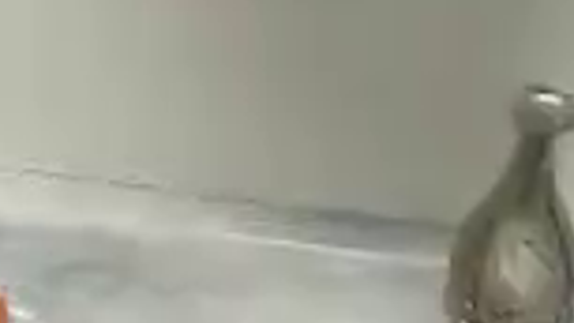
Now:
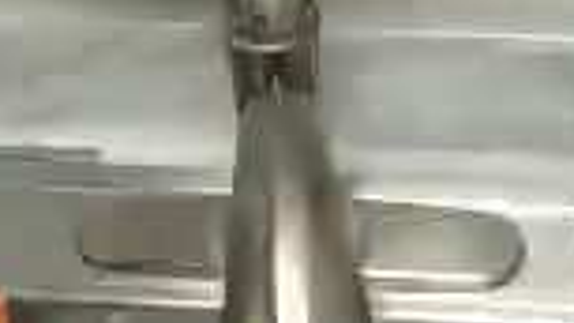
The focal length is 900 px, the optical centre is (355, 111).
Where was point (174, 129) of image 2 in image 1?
out of view
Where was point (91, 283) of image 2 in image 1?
out of view
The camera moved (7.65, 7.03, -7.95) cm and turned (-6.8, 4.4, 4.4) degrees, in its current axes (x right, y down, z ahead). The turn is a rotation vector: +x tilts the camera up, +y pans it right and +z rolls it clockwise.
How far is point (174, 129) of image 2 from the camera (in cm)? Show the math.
Same point in image 1: out of view, so can't triangulate
Depth ≈ 58.5 cm
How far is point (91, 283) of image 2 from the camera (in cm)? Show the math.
Same point in image 1: out of view, so can't triangulate
Depth ≈ 51.5 cm
